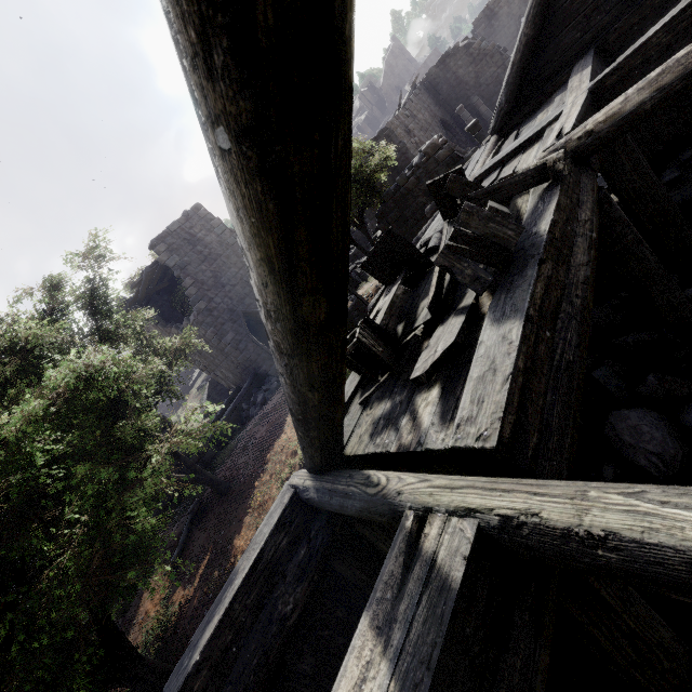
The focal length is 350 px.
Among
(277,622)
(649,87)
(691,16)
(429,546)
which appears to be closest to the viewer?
(429,546)

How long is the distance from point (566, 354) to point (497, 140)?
7660 millimetres

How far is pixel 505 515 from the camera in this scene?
70.2 inches

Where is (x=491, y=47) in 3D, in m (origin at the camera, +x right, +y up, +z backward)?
(10.53, 21.66, -25.06)

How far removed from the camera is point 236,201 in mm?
1027

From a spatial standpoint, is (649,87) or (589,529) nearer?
(589,529)

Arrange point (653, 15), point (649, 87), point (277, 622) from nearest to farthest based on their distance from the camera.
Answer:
point (277, 622), point (649, 87), point (653, 15)

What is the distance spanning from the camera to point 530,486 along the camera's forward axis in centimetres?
181

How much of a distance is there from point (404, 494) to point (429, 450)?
0.47m

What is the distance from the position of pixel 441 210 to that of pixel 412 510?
441cm

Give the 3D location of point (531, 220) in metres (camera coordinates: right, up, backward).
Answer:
(2.03, 1.38, -3.78)

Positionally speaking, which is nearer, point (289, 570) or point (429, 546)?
point (429, 546)

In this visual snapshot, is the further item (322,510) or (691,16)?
(691,16)

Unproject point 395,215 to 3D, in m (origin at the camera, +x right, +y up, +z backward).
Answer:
(2.28, 6.04, -16.05)

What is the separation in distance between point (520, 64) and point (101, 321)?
1191 cm

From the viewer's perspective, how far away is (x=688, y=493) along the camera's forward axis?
4.32 feet

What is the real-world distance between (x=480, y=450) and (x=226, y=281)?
19.1 m

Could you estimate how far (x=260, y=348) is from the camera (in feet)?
62.6

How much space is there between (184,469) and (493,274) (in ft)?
51.6

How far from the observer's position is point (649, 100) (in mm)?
3844

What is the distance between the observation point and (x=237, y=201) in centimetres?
102

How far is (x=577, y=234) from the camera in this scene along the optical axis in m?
3.71

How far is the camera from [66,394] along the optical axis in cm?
450
